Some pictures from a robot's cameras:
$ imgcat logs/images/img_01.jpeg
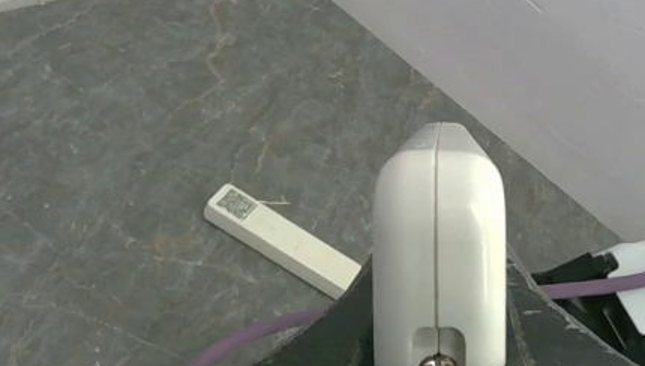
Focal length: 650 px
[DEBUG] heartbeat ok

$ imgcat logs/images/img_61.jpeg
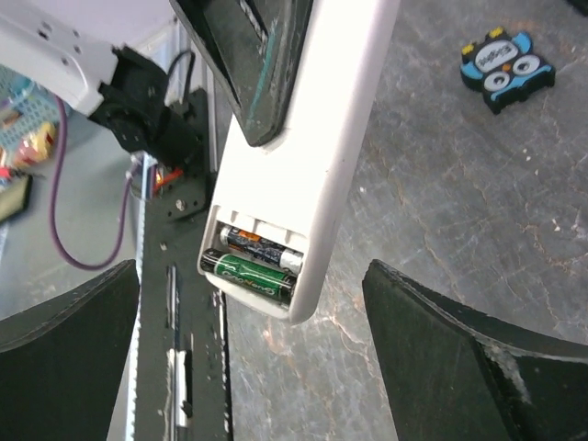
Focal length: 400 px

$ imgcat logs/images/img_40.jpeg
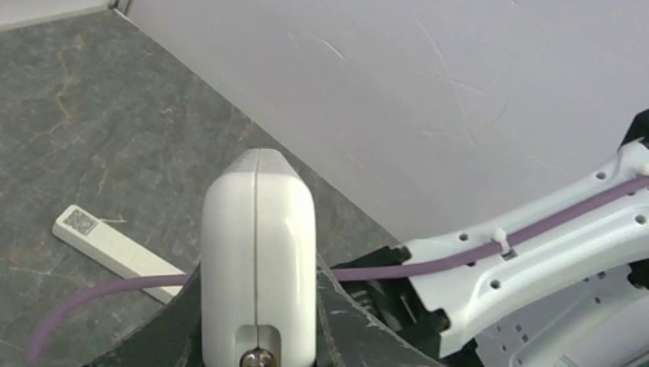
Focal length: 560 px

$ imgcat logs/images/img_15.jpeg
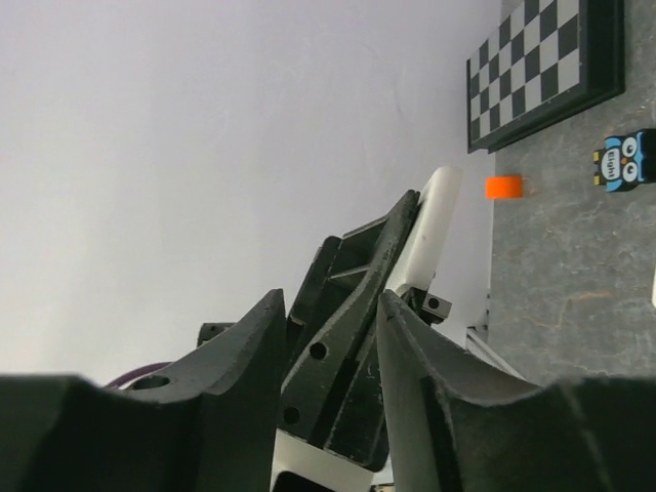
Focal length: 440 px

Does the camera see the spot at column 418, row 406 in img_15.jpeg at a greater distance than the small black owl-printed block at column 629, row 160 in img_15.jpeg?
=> No
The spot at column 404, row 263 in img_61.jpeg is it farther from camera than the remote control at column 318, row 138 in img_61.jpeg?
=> Yes
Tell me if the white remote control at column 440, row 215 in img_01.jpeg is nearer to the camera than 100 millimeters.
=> Yes
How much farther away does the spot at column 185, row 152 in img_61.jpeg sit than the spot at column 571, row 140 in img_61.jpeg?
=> About 160 millimeters.
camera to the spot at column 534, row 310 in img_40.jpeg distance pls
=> Roughly 501 millimeters.
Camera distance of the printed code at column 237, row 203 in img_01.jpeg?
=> Depth: 612 millimeters.
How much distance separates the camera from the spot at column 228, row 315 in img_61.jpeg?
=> Roughly 394 millimeters from the viewpoint.
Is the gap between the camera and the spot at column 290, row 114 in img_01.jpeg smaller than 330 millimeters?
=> No
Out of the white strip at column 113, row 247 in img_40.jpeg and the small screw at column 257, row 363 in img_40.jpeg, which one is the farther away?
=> Probably the white strip.
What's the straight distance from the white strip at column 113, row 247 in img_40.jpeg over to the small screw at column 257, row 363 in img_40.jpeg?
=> The distance is about 526 millimeters.
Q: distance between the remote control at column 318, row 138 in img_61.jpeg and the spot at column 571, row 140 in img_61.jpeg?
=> 275 millimeters
